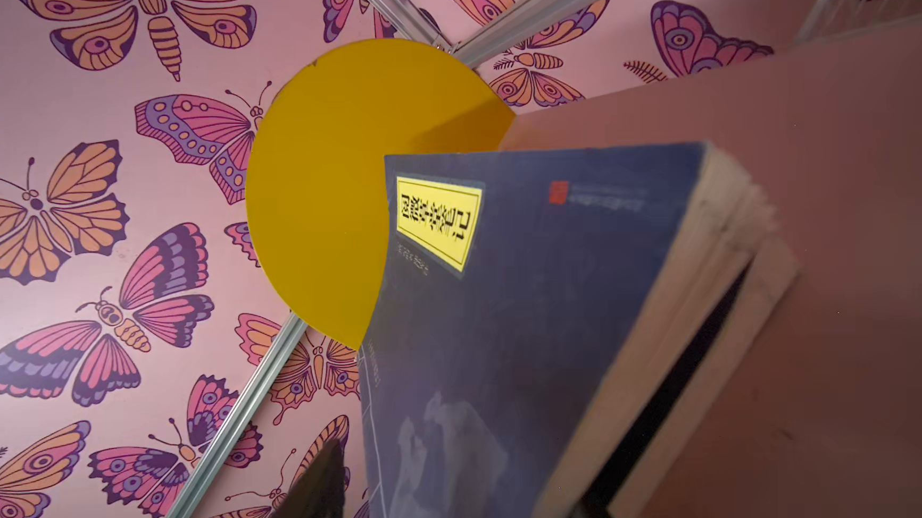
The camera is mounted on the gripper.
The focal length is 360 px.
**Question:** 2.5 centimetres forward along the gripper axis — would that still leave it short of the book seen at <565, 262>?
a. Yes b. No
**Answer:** b

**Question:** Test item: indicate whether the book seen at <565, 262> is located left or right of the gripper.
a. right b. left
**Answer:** a

